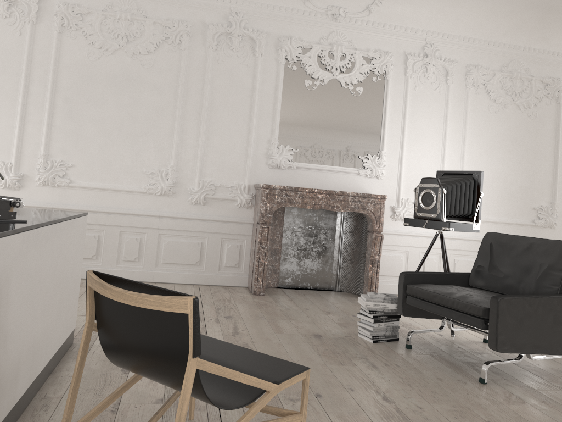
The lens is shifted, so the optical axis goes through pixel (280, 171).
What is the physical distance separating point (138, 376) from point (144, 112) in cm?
410

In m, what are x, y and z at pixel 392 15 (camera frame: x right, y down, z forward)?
(1.44, -2.03, 6.28)

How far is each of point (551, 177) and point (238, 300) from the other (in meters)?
4.69

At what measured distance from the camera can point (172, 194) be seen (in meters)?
5.69

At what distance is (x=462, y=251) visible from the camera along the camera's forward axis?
6.40 m

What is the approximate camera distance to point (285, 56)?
6.01 metres

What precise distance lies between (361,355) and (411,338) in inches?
30.8

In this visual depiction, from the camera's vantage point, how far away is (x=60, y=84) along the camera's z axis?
18.1ft

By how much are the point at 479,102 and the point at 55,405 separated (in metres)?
6.01

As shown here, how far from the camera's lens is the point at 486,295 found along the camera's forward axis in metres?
3.51

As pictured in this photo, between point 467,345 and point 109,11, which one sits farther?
point 109,11

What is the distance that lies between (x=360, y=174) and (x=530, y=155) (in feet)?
8.23

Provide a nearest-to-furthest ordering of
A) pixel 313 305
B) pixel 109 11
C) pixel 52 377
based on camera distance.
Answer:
pixel 52 377, pixel 313 305, pixel 109 11

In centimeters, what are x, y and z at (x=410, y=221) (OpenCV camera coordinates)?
(125, 47, 466)

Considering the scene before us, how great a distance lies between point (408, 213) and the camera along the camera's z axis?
20.5 feet

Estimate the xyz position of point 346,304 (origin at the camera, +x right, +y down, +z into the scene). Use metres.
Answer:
(0.72, 1.45, 5.35)

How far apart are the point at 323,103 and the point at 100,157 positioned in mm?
2752

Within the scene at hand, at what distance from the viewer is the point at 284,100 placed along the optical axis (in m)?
6.02

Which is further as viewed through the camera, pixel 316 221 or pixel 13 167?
pixel 316 221

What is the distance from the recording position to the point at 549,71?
22.2 feet

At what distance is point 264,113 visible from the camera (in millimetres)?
5957

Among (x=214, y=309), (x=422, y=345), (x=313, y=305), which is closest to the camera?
(x=422, y=345)

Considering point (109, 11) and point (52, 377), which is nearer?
point (52, 377)
